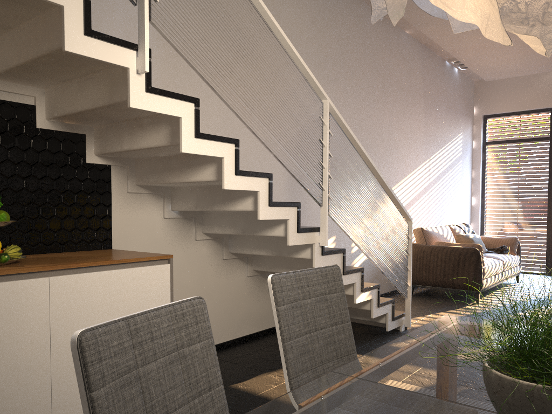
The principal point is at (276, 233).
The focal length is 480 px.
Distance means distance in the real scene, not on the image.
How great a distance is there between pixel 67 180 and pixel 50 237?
35cm

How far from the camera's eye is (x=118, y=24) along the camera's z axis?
3.04 m

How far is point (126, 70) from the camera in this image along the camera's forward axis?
219 centimetres

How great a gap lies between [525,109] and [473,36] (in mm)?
2801

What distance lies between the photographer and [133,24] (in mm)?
3131

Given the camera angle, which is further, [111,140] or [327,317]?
[111,140]

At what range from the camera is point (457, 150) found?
8.29 meters

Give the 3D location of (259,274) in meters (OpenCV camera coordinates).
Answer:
(-0.14, 0.36, 4.18)

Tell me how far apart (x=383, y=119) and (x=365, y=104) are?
473mm

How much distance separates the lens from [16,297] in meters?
2.02

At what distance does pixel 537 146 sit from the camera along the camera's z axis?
27.7 feet

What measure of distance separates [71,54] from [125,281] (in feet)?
3.57

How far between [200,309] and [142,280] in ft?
4.60

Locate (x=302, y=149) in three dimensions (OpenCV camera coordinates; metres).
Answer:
(0.17, -0.54, 3.04)

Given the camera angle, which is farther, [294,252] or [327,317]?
[294,252]

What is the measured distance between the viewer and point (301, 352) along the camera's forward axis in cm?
168

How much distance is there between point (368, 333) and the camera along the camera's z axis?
4417mm

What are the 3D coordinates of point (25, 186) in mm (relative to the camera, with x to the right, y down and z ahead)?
(-1370, -257, 2612)

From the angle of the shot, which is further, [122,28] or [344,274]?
[344,274]

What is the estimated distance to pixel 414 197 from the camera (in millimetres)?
6880

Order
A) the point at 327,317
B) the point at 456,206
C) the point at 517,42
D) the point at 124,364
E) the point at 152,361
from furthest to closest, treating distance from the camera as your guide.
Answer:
1. the point at 456,206
2. the point at 517,42
3. the point at 327,317
4. the point at 152,361
5. the point at 124,364

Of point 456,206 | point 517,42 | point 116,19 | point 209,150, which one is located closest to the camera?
point 209,150

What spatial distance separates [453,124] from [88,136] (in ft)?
22.2
